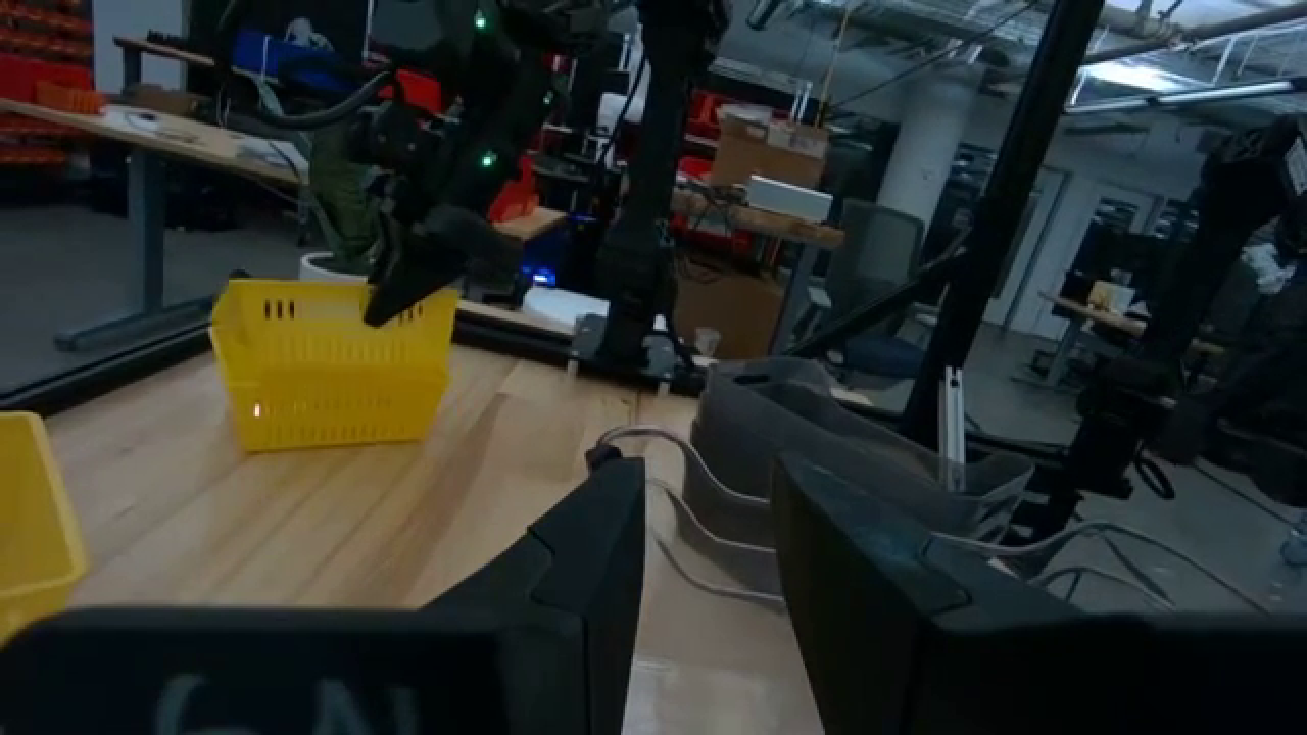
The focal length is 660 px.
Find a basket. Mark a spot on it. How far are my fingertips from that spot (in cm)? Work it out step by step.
Where the fingertips would meet: pixel (719, 489), depth ~ 11.0 cm
Basket: pixel (337, 380), depth ~ 47.7 cm
Forward = object depth - fingertip depth = 47.7 - 11.0 = 36.7 cm
Right of the fingertips ~ -24.2 cm
Down from the fingertips ~ -1.4 cm
Total distance = sqrt(forward**2 + right**2 + down**2) = sqrt(36.7**2 + (-24.2)**2 + (-1.4)**2) = 44.0 cm
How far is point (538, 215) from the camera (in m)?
2.424
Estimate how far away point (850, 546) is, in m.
0.074
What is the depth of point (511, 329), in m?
0.842
